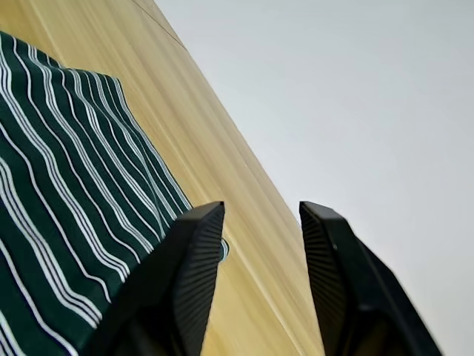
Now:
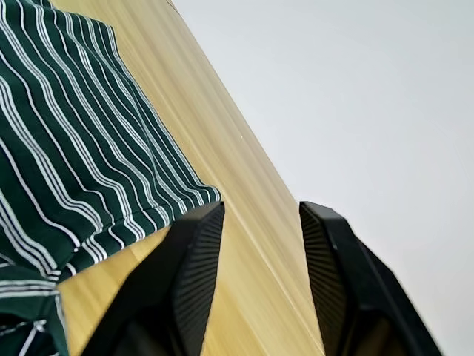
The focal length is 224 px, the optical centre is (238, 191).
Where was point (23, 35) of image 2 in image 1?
[28, 104]
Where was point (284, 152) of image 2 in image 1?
[288, 186]
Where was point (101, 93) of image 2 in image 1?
[108, 152]
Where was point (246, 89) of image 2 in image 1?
[249, 126]
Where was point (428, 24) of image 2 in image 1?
[428, 63]
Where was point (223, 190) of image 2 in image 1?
[229, 239]
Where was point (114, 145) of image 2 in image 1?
[120, 212]
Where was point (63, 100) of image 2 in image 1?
[68, 171]
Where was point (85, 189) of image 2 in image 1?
[88, 274]
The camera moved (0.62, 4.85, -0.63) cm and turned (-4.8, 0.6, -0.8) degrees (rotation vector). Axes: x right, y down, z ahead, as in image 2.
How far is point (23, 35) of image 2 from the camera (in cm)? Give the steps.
In image 1: (28, 104)
Lens distortion: too large to triangulate
Depth by eye ≈ 20.6 cm
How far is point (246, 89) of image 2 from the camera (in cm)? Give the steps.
In image 1: (249, 126)
Lens distortion: small
Corrected for the turn = (249, 126) rotated by (4.8, -0.6, 0.8) degrees = (248, 105)
Parallax in y = 105 - 89 = 16 px
Pixels from centre = 105 - 191 = -86 px
Depth = (focal length * move down - pixels from centre * move ahead) / parallax = (224 * 4.85 - (-86) * (-0.63)) / 16 = (1086.4 - 54.18) / 16 = 1032.22 / 16 = 64.5 cm
